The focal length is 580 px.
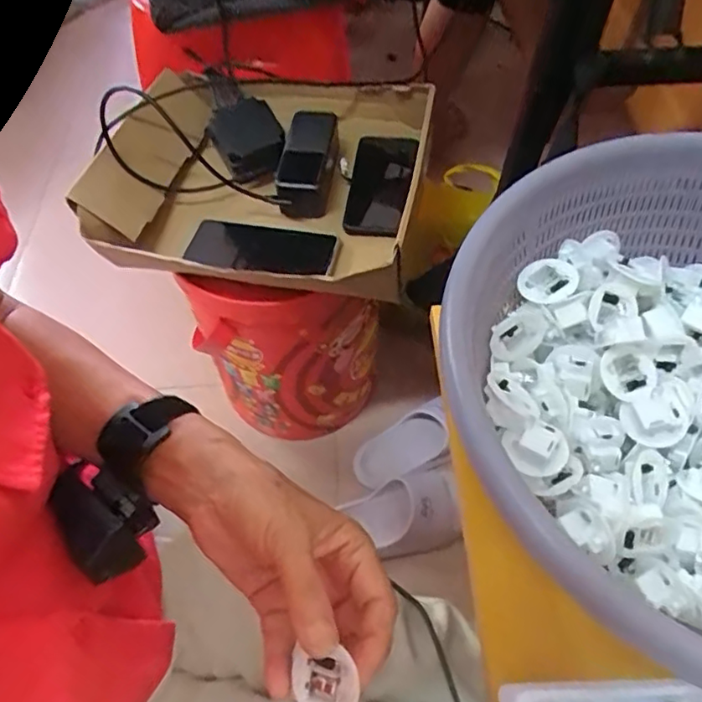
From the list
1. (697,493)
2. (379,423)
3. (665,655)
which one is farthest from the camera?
(379,423)

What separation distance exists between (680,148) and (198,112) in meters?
0.557

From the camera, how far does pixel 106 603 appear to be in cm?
33.1

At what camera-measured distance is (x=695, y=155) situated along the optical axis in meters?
0.334

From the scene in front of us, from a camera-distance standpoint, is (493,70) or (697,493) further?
(493,70)

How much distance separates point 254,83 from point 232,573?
23.17 inches

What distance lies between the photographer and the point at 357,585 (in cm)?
28.7

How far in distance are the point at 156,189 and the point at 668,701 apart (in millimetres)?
618

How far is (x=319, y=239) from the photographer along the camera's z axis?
64.5 cm

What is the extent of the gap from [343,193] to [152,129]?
9.21 inches

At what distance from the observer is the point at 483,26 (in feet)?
3.334

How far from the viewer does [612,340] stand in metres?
0.318

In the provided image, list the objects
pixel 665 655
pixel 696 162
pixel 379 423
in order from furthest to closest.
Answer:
1. pixel 379 423
2. pixel 696 162
3. pixel 665 655

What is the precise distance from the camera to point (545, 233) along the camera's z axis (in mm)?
344

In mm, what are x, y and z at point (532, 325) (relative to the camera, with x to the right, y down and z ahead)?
(101, -14, 325)

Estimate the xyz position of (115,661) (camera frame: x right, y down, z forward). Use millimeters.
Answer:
(-131, 172, 324)

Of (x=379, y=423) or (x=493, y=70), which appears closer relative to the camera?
(x=379, y=423)

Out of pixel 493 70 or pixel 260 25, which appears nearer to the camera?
pixel 260 25

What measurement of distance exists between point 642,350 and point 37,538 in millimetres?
343

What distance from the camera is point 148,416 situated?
32.3 cm

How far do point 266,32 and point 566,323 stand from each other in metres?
0.535

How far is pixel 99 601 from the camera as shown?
0.327 metres

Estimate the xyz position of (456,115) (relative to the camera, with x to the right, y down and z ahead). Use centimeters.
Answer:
(22.1, -49.5, 122.6)
